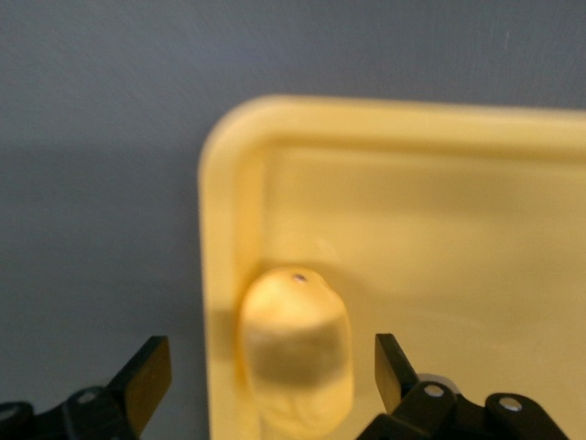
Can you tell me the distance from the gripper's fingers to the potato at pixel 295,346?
Close to 12 millimeters.
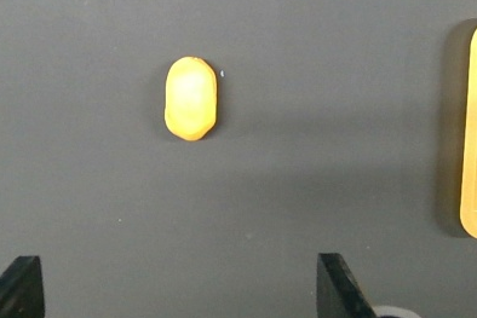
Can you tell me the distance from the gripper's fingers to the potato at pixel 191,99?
Close to 336 millimeters.
